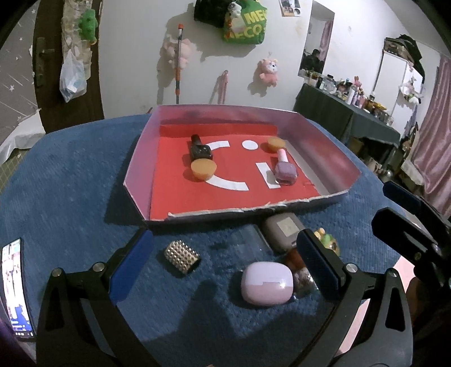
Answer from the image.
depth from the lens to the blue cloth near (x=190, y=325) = 115 mm.
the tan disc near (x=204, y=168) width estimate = 35 mm.
